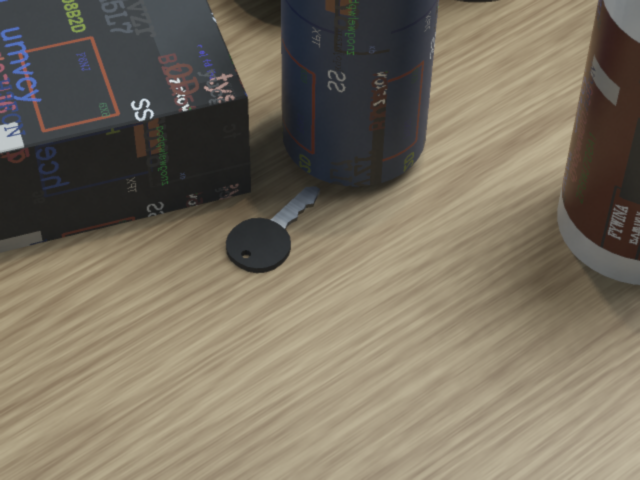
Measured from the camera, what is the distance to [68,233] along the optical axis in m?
0.64

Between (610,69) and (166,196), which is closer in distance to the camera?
(610,69)

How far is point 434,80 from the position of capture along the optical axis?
2.296 feet

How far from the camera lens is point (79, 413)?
1.928ft

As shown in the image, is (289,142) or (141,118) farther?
(289,142)

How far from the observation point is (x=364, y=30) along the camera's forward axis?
585 mm

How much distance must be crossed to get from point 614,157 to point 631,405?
0.304ft

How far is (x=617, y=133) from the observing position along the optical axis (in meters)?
0.57

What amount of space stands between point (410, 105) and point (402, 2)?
59 mm

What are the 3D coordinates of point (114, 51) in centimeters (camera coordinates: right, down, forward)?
(-8.1, -7.4, 62.7)

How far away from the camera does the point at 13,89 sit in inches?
24.14

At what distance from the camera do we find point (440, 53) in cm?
71.1

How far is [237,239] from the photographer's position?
0.64m

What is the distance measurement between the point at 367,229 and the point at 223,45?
0.09 m

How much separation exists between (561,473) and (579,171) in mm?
117

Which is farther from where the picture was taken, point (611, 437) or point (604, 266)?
point (604, 266)

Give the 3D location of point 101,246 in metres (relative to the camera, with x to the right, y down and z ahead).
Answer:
(-0.088, 0.003, 0.638)

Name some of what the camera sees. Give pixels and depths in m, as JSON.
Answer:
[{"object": "key", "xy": [267, 236], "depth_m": 0.638}]
